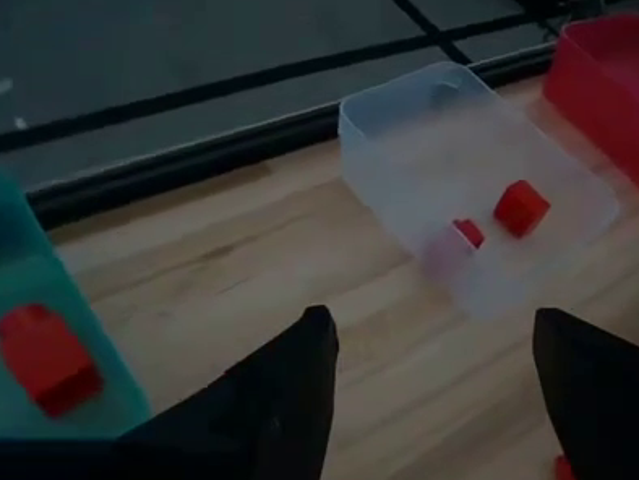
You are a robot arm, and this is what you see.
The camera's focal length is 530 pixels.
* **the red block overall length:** 6.1 cm
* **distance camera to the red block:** 26.5 cm
